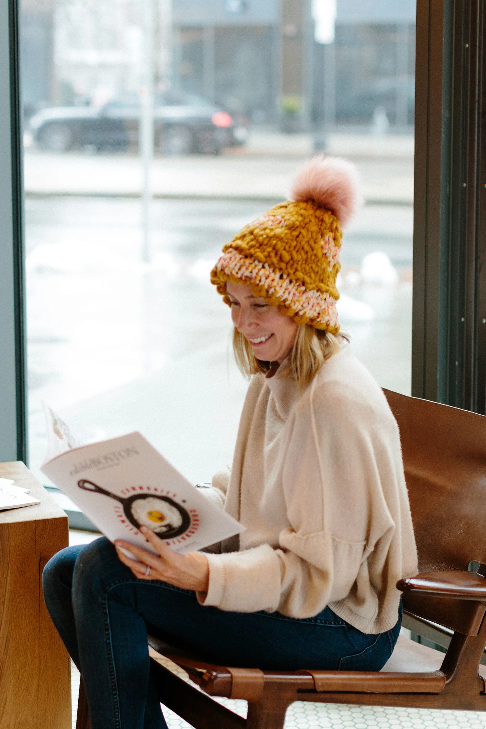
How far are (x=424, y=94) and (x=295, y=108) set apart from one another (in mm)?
468

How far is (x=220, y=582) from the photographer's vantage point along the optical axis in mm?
1653

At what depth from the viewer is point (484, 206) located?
254 centimetres

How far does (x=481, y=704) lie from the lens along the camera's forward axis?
187cm

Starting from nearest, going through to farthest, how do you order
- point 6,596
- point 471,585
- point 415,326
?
1. point 471,585
2. point 6,596
3. point 415,326

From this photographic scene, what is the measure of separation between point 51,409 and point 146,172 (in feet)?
5.52

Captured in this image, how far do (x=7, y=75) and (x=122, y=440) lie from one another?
1.92m

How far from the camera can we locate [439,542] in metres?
2.04

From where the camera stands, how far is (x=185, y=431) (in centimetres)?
350

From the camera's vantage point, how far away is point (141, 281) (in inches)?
135

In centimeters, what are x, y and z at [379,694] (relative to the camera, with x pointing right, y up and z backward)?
(22, -52, -177)

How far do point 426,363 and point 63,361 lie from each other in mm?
1357

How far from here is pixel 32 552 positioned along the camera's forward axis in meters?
2.19

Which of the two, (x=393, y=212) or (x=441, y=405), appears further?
(x=393, y=212)

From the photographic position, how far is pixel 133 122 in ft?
10.6

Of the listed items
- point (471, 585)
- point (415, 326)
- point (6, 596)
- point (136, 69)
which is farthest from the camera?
point (136, 69)

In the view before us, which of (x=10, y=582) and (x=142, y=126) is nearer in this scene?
(x=10, y=582)

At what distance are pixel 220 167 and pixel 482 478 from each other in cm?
143

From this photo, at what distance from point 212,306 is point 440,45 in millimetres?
1124

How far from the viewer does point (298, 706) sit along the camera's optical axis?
2538 mm

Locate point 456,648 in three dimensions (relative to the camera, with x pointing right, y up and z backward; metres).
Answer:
(0.35, -0.47, -1.84)

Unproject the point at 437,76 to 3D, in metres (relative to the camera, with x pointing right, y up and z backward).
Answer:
(0.43, 0.64, -2.53)

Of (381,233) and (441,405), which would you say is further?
(381,233)
